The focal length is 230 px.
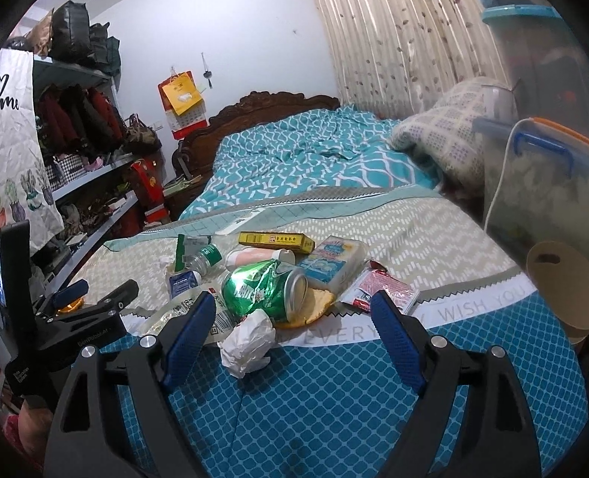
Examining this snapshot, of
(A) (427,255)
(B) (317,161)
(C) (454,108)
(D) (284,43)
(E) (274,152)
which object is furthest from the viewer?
(D) (284,43)

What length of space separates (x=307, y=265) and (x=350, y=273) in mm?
61

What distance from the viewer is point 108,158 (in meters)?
1.37

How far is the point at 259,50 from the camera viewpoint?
1.77 metres

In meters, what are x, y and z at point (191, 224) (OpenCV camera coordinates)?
(-0.315, -0.045, 0.661)

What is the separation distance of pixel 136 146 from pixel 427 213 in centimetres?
223.3

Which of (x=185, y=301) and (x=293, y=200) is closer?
(x=185, y=301)

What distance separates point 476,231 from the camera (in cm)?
33.6

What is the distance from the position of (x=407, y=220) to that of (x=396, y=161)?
395 mm

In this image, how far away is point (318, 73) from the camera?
2.00m

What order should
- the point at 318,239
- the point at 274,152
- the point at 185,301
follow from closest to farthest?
the point at 185,301 < the point at 318,239 < the point at 274,152

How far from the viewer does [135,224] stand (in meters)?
1.73

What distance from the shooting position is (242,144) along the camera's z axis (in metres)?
1.84

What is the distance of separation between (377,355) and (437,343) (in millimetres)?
164

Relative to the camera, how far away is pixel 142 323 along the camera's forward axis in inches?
12.40

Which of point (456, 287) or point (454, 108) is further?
point (454, 108)

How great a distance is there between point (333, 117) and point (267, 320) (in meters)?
2.15

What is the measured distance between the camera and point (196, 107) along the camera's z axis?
1.90 meters

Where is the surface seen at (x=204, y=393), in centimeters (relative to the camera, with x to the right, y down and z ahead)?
(-9.9, 17.3, 20.1)

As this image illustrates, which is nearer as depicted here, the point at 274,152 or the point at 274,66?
the point at 274,152

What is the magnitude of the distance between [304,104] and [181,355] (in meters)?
2.46

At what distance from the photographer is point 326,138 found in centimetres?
160.4

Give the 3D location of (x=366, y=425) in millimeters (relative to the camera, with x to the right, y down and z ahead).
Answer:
(64, 163, 147)
